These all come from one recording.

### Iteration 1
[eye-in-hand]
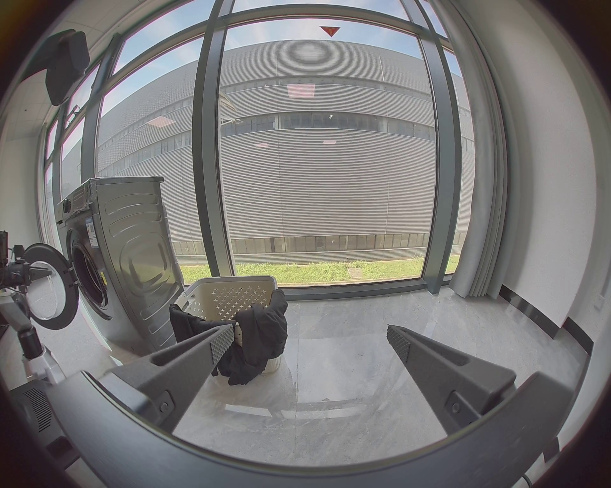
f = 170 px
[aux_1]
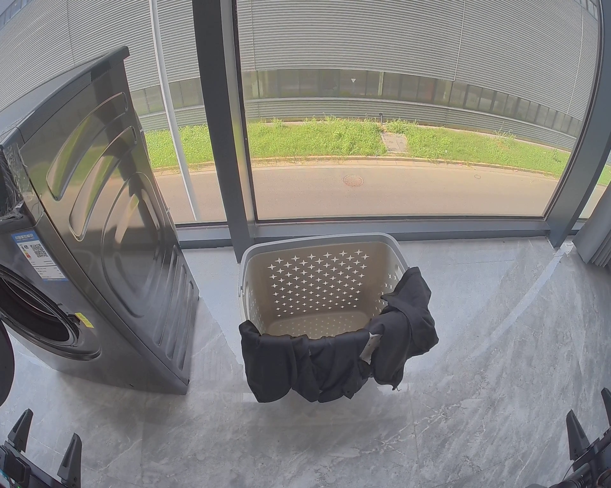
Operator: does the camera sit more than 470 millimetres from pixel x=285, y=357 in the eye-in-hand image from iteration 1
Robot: yep

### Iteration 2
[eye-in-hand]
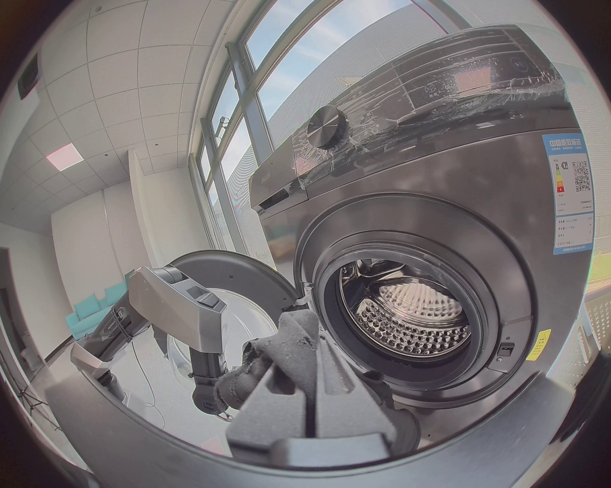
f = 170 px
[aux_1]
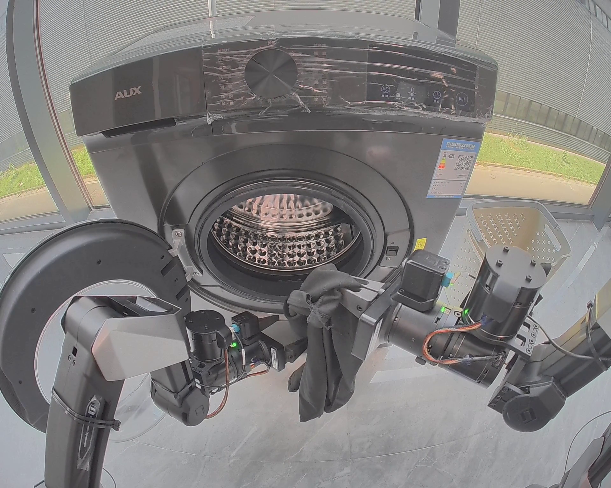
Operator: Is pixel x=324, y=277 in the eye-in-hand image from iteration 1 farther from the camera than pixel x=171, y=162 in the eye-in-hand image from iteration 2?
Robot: nope
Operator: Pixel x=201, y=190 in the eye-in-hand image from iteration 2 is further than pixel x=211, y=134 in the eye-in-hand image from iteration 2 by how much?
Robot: about 1066 millimetres
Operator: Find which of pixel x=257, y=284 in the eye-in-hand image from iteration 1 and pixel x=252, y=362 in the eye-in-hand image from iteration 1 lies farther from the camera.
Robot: pixel x=257, y=284 in the eye-in-hand image from iteration 1
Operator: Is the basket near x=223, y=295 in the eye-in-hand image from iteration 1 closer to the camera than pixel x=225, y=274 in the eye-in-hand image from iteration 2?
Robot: nope
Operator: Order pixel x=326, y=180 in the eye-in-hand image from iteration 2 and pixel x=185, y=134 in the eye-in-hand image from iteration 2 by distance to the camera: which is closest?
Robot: pixel x=326, y=180 in the eye-in-hand image from iteration 2
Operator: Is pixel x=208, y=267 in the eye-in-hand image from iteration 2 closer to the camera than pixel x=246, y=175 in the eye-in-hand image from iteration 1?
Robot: yep
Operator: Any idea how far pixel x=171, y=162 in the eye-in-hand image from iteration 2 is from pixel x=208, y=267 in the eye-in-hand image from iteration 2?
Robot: about 4395 millimetres
